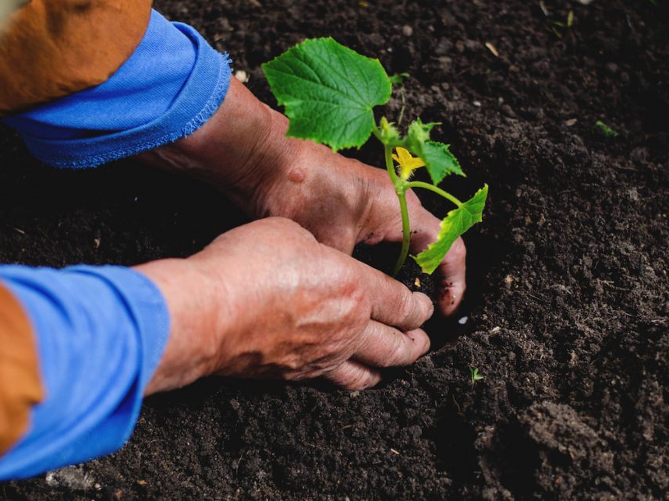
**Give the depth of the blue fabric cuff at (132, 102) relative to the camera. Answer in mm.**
It's about 582 mm away.

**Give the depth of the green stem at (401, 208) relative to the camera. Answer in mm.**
It's about 579 mm away.

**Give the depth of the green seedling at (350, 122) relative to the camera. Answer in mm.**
It's about 534 mm away.

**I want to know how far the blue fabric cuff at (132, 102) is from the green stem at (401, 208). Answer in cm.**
roughly 17.4 cm

